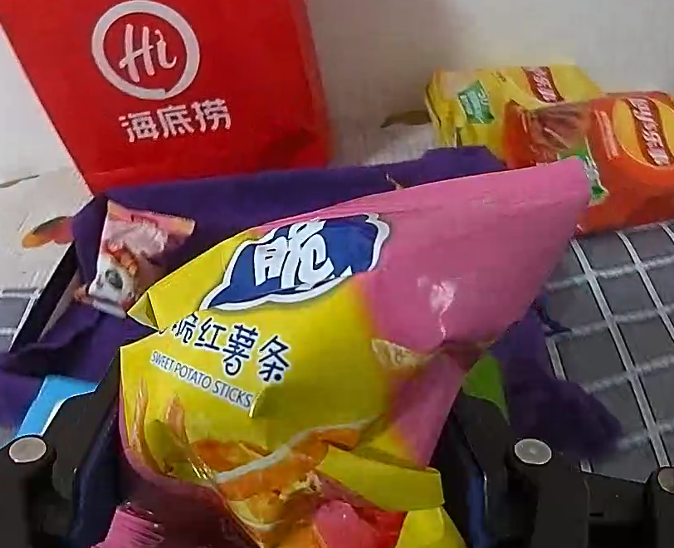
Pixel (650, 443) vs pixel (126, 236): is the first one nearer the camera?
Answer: yes
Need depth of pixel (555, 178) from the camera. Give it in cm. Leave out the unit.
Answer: 8.4
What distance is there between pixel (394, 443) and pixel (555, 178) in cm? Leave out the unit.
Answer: 5.2
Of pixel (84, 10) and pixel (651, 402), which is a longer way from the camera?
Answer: pixel (84, 10)
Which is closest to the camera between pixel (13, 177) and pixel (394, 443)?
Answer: pixel (394, 443)
